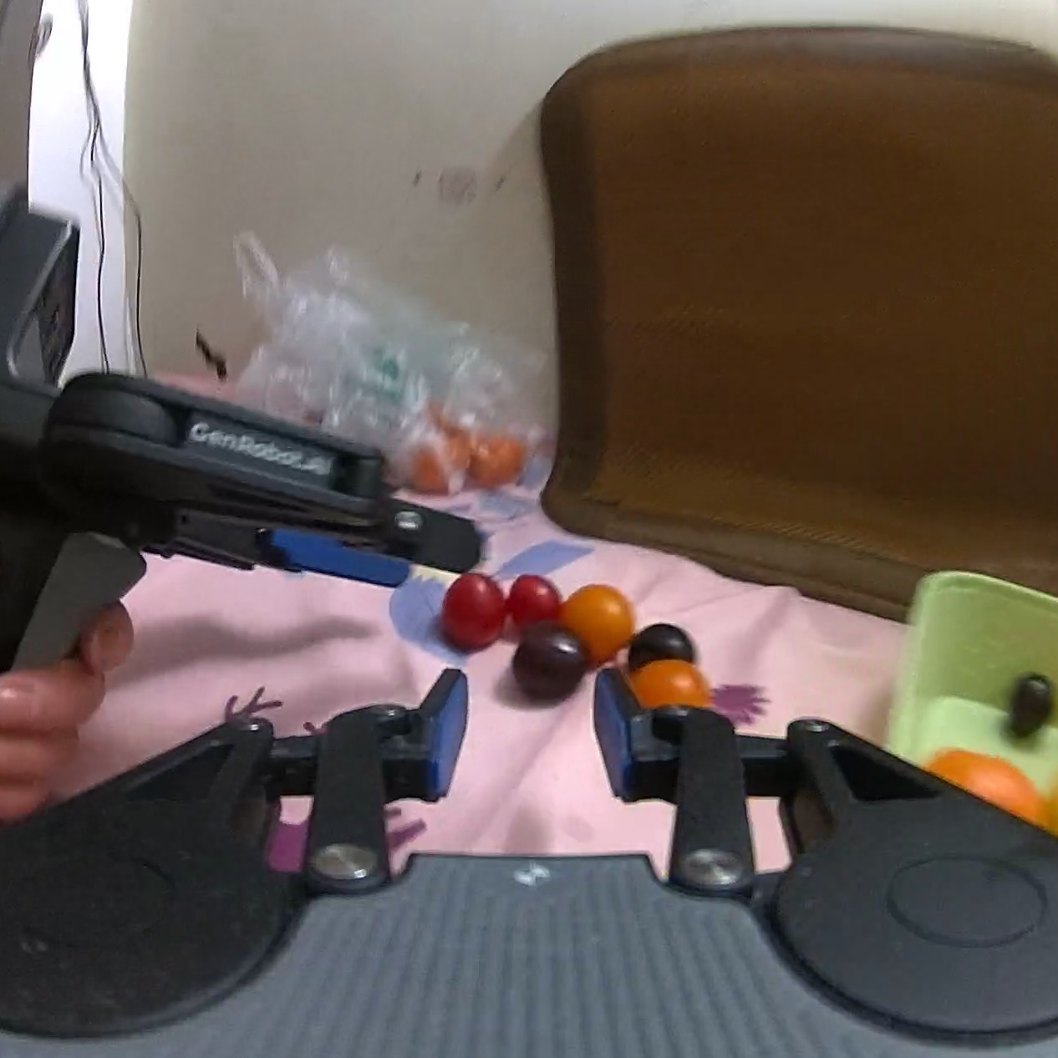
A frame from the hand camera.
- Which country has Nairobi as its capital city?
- Nairobi is the capital of Kenya.
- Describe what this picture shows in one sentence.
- Two black grippers, one held by a hand at the left, reach toward a cluster of small red, orange and dark round fruits on a pink patterned cloth, with a green container, a plastic bag and a brown backrest around them.
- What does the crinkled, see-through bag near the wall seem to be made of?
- It seems to be made of thin, clear plastic.
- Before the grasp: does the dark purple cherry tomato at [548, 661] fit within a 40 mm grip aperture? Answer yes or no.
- Yes.
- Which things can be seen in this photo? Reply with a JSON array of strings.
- ["black grippers", "hand", "small round red, orange and dark fruits", "clear plastic bag", "orange items in the bag", "light green container", "brown chair back or backrest", "pink patterned cloth", "wall", "dark cables"]
